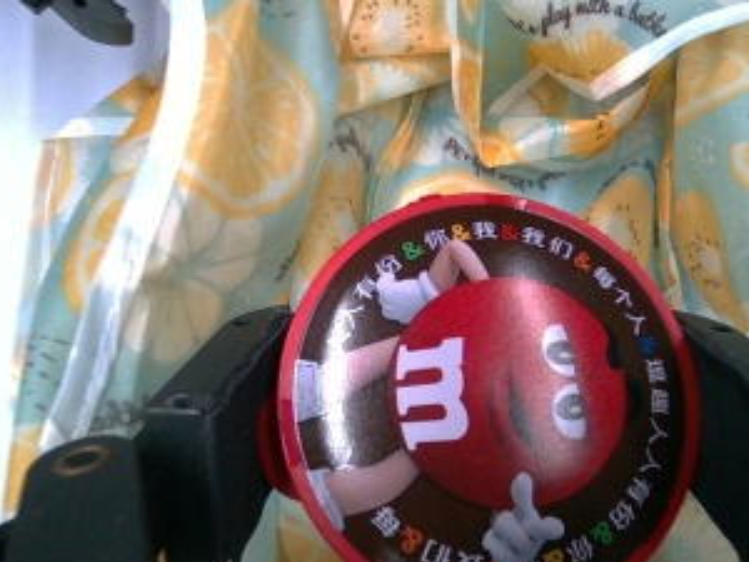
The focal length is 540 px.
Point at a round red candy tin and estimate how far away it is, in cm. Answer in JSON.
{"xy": [488, 403], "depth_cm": 7.8}
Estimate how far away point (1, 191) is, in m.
0.178
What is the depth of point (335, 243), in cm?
16.2
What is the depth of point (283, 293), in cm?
15.9
